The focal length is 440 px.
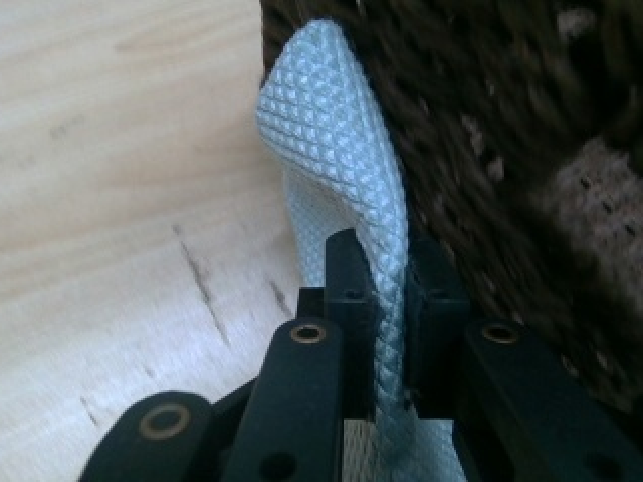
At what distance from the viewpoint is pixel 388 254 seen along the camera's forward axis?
8.8 centimetres

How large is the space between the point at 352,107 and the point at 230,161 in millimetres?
78

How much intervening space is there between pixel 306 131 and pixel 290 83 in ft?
0.035

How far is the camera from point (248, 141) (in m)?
0.161

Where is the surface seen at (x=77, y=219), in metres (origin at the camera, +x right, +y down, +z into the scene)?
(-0.081, -0.007, 0.146)

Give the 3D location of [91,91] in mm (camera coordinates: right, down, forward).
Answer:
(-85, -56, 163)

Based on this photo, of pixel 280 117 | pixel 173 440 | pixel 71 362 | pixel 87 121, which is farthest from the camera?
pixel 87 121

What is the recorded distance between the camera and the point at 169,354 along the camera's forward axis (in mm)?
133

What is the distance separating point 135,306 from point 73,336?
19 mm

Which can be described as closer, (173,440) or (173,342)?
(173,440)

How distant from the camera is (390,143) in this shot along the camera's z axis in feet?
0.310

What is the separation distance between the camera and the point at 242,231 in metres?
0.149

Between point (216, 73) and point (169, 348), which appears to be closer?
point (169, 348)

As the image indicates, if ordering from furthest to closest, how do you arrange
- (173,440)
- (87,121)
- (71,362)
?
1. (87,121)
2. (71,362)
3. (173,440)

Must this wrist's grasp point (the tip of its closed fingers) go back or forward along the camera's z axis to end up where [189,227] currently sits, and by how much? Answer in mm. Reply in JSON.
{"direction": "forward", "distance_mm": 34}

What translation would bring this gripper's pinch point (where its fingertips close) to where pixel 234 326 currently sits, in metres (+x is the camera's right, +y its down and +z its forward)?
(-0.040, 0.019, 0.024)

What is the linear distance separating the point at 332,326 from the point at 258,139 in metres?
0.105

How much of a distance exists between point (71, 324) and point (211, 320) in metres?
0.042

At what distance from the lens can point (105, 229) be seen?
14.5 cm

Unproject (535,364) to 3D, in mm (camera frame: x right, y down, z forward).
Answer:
(32, 18, 64)

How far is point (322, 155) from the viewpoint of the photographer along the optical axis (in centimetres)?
9.0

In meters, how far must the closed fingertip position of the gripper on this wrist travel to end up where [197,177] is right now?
0.075

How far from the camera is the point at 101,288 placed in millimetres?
138

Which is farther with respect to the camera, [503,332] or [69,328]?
[69,328]

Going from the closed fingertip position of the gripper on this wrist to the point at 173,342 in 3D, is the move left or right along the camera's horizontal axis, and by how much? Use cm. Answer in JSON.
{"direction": "left", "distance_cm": 5.8}

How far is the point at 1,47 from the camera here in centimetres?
16.7

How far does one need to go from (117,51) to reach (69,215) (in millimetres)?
70
